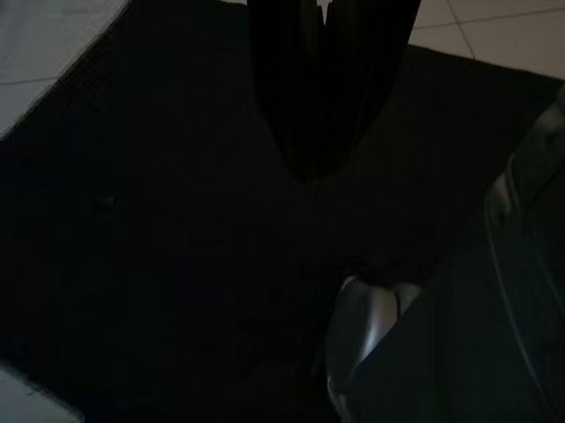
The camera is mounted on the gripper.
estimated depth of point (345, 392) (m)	0.223
